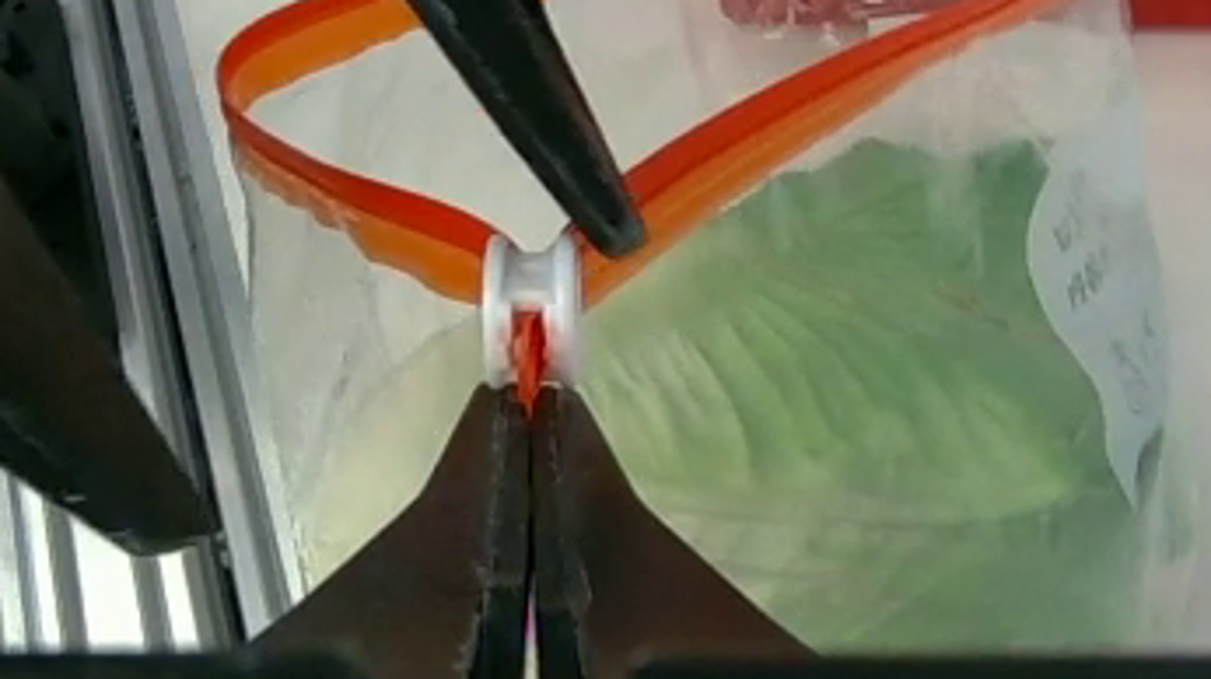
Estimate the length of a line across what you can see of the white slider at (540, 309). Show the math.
Actual span ≈ 1.0 cm
Opposite edges: (481, 309), (579, 309)
Span in pixels = 579 - 481 = 98 px
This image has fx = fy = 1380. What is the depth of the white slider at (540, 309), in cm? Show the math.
Distance = focal length × actual span / span in pixels = 1380 × 1.0 / 98 = 14.1 cm
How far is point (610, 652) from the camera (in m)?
0.078
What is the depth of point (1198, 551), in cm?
38.0
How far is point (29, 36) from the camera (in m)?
0.611
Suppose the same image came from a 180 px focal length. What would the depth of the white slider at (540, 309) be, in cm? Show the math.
Distance = focal length × actual span / span in pixels = 180 × 1.0 / 98 = 1.8 cm
